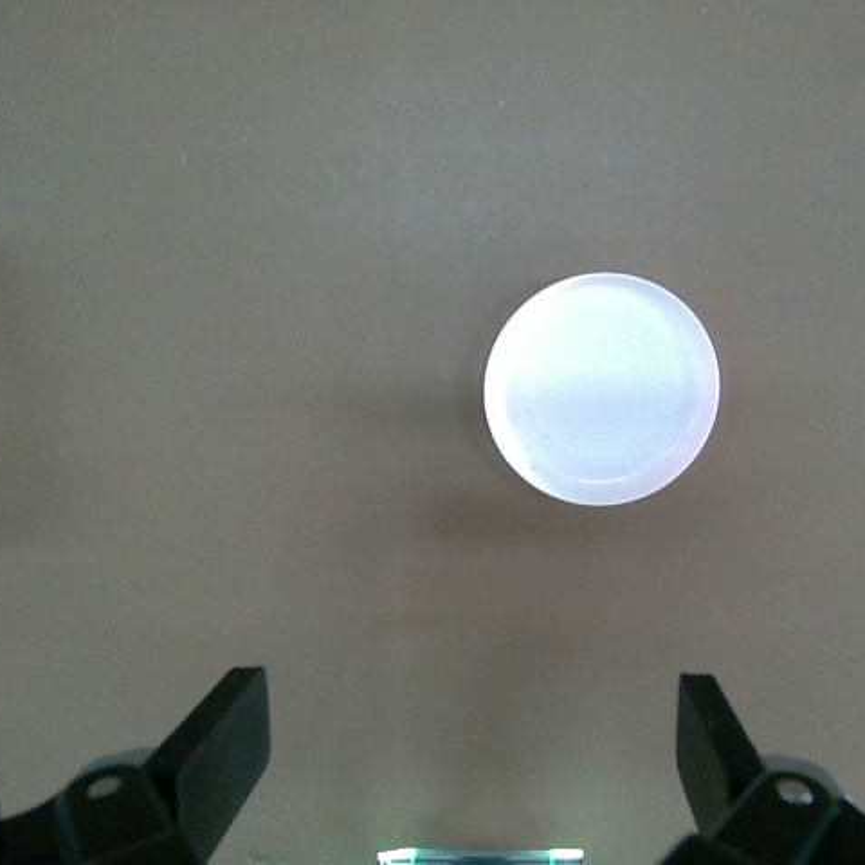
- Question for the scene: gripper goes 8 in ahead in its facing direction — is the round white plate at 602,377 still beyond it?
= yes
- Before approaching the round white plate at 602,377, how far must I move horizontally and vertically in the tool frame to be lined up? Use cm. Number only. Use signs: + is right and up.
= (7.6, 6.0)
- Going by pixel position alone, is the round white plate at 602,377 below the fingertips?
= no
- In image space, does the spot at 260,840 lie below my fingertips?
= yes
